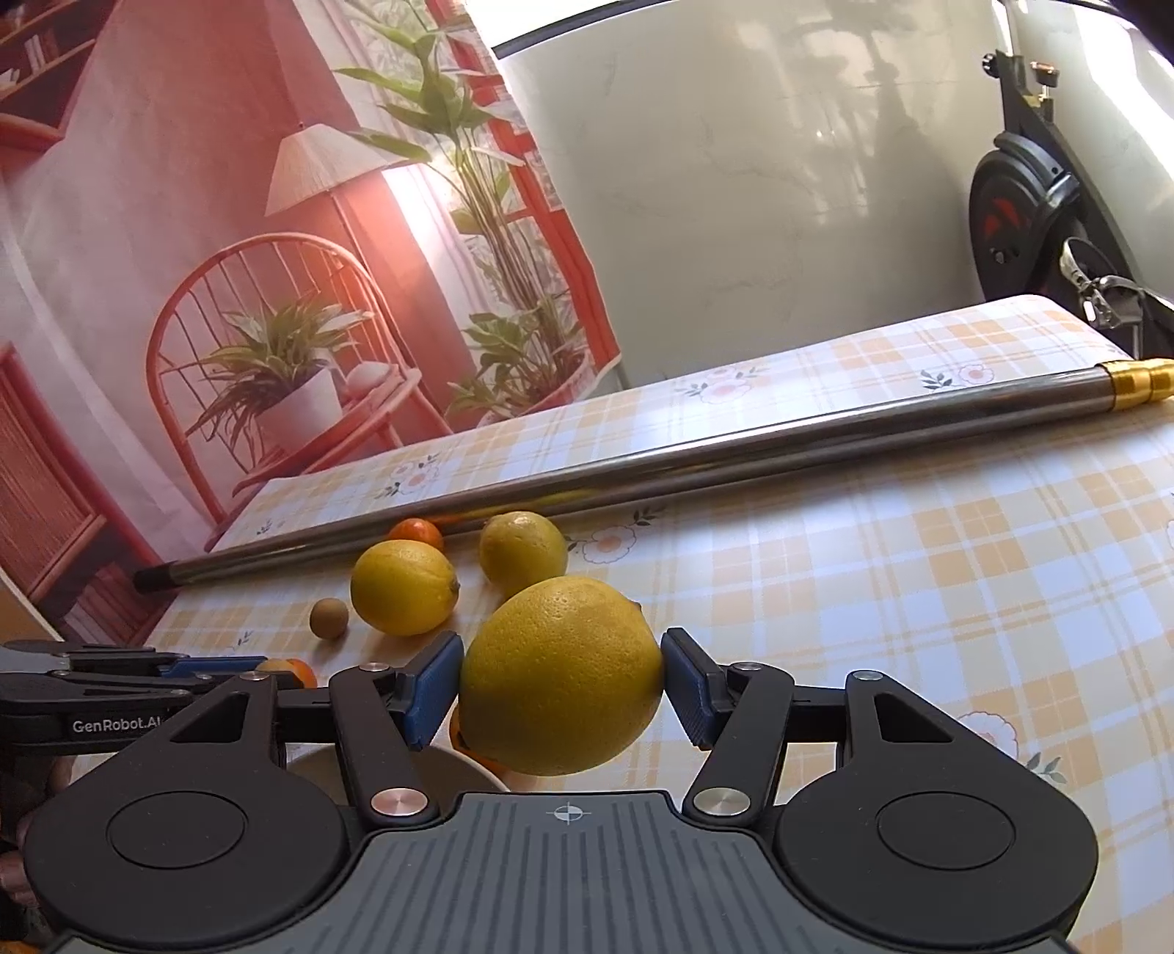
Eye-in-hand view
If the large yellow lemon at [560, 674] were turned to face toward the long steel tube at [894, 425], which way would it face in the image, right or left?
Right.
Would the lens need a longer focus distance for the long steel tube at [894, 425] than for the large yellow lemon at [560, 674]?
Yes.
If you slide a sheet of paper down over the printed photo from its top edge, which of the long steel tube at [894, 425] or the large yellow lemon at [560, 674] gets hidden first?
The long steel tube.
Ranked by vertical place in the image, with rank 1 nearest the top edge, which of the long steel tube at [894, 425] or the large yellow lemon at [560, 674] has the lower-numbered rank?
The long steel tube.
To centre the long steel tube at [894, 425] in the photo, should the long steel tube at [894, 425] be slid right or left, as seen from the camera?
Left.
